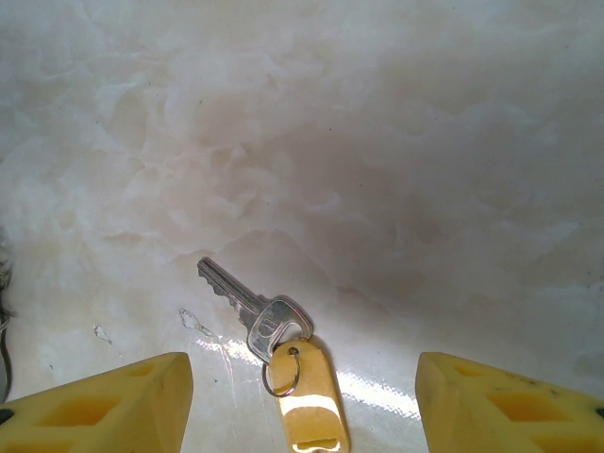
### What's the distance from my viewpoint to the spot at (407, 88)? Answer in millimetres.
Roughly 117 mm

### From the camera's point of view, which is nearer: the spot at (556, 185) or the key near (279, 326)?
The spot at (556, 185)

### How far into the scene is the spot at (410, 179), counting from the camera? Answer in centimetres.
Roughly 11.9 cm

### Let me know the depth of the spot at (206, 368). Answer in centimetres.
Roughly 15.1 cm

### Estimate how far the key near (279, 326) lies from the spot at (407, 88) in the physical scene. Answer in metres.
Roughly 0.092 m

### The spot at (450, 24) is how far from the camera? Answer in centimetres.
Roughly 11.2 cm

